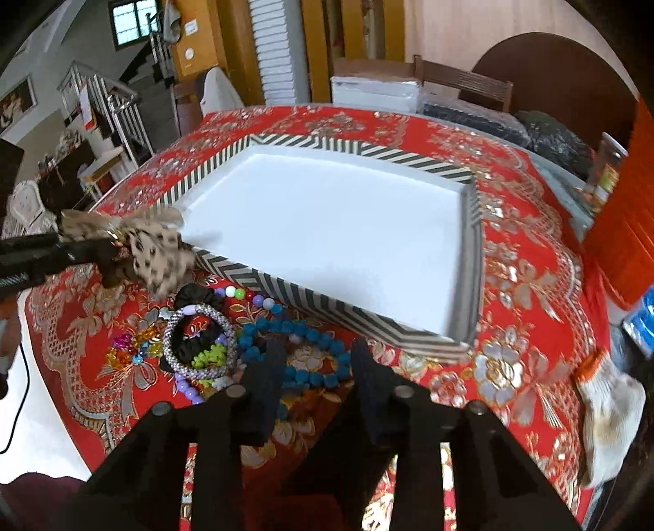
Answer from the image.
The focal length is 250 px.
| the black scrunchie at (200, 296) camera distance (cm) | 16.3 |
| shallower of point (294, 259) and point (314, 321) | point (314, 321) |
| camera depth of point (340, 174) (cm) | 29.3 |
